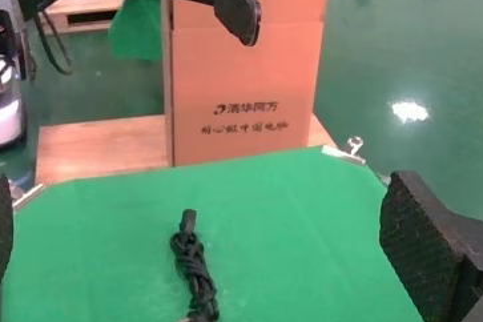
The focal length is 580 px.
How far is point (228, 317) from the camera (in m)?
0.71
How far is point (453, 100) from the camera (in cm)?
217.9
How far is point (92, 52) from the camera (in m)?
2.86
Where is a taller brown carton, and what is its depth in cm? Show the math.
Location: (244, 88)
Endpoints: (169, 52), (320, 52)
Apparent size = 320 − 169 = 151 px
Physical size ≈ 37.4 cm
Depth = focal length × physical size ÷ apparent size = 580 × 37.4 ÷ 151 = 143.7 cm
